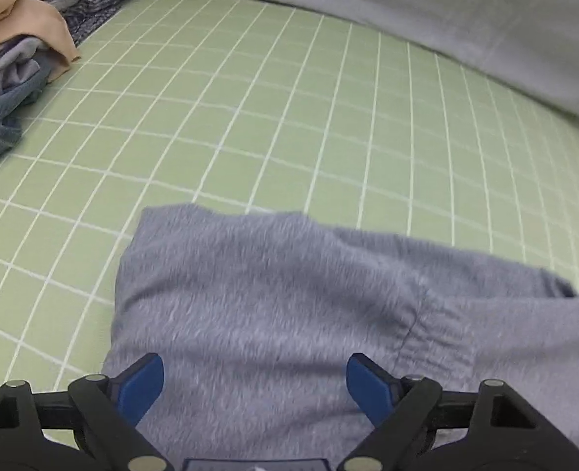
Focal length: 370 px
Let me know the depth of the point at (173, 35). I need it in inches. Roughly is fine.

~14 inches

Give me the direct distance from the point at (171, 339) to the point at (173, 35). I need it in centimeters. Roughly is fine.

~36 centimeters

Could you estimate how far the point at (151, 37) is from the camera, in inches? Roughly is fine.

~14 inches

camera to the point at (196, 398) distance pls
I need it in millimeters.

~159 millimeters

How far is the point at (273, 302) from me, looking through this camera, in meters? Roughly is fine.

~0.18 meters

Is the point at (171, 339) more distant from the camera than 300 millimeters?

nope

